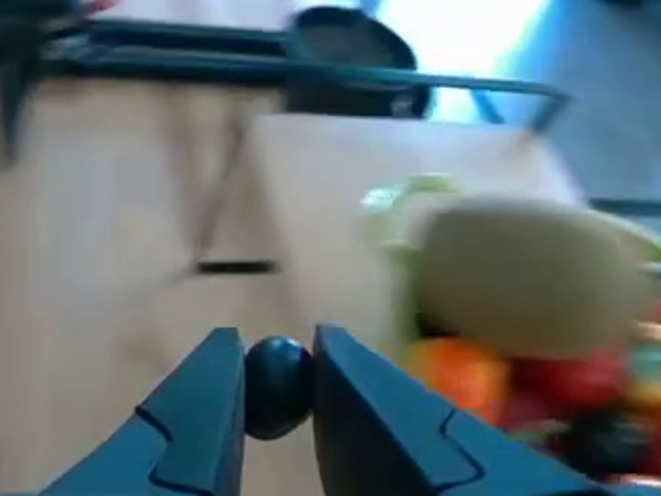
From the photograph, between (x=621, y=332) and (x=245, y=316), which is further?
(x=245, y=316)

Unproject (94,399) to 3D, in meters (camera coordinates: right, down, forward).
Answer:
(-0.147, 0.095, 0.396)

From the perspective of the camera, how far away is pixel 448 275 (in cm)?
21.7

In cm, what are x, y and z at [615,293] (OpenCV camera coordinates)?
(8.1, 1.3, 20.5)

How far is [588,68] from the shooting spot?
2773 millimetres

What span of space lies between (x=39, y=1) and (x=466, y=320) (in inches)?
10.57

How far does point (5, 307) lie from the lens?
416 millimetres

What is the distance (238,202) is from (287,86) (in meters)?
0.107

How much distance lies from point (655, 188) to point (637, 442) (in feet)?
7.526

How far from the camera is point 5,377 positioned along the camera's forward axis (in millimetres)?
385

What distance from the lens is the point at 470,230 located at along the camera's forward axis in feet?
0.704

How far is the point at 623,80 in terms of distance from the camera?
278.3 centimetres

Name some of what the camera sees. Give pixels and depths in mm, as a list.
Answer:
- small dark berry [273, 387]: 100 mm
- brown kiwi [519, 271]: 206 mm

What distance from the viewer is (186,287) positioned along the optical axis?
474 millimetres

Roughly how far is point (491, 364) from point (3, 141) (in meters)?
0.293

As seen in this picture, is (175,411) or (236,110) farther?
(236,110)

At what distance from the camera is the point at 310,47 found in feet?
1.862

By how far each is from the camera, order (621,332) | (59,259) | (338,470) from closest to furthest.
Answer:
1. (338,470)
2. (621,332)
3. (59,259)
